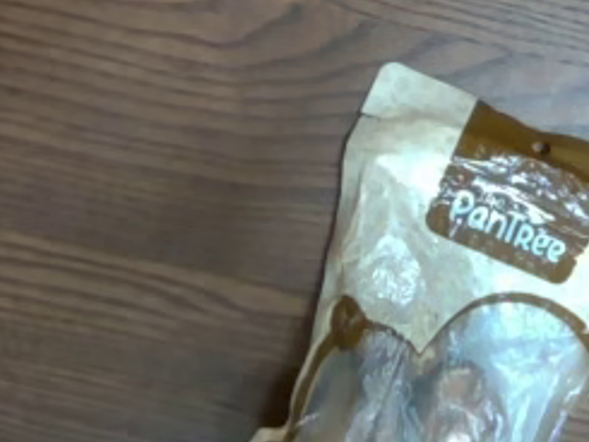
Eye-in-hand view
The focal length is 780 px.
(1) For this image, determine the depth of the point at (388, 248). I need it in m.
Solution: 0.323 meters
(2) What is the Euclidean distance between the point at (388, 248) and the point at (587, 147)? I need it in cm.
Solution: 10.0 centimeters
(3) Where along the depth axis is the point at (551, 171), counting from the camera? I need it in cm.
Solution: 32.0 centimeters
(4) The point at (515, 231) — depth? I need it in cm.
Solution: 32.2 centimeters
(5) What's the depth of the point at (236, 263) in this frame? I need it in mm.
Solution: 354 millimeters
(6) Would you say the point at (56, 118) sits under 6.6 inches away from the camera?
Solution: nope
